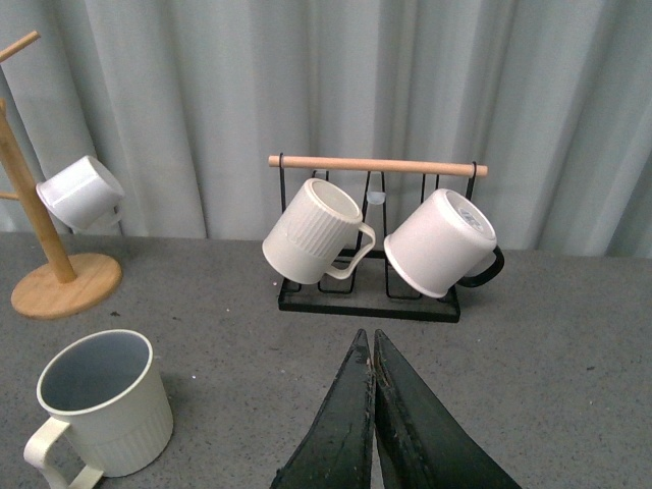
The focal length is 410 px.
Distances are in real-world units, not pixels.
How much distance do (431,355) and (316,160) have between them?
0.256 metres

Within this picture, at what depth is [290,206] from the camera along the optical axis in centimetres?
44.8

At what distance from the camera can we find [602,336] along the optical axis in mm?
475

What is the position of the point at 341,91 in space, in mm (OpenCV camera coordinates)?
(20, -210, 538)

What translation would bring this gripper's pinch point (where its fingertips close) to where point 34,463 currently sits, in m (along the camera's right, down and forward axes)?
(-0.205, 0.121, 0.171)

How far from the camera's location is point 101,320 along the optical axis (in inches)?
19.65

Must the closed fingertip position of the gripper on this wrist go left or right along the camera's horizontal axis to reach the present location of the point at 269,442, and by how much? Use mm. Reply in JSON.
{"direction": "left", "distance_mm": 59}

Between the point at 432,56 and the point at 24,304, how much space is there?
2.000ft

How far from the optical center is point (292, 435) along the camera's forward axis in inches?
14.50

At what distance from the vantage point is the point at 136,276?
0.575 meters

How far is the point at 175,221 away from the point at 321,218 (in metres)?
0.334

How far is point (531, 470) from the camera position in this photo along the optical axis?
1.119 ft

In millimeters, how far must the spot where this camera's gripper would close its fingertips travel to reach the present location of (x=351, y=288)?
428

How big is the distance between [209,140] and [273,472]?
44.1 cm

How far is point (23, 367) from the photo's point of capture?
0.435 meters

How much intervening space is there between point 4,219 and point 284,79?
53.3cm

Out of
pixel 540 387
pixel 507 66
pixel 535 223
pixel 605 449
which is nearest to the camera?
pixel 605 449

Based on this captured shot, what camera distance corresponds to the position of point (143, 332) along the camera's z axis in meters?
0.479

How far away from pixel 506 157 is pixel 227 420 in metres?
0.512

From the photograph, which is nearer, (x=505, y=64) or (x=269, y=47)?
(x=269, y=47)

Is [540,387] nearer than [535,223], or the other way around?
[540,387]

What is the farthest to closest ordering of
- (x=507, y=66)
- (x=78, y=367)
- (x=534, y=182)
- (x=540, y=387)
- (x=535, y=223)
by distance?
1. (x=535, y=223)
2. (x=534, y=182)
3. (x=507, y=66)
4. (x=540, y=387)
5. (x=78, y=367)

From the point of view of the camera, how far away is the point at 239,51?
49.7cm

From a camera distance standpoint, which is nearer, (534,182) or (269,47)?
(269,47)

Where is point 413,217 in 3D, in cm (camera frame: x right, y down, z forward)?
(9.3, -3.5, 44.0)

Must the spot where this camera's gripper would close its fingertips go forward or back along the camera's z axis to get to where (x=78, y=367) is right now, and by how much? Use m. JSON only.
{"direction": "forward", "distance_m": 0.226}

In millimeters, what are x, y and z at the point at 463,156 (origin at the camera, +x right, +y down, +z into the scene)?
(192, -132, 572)
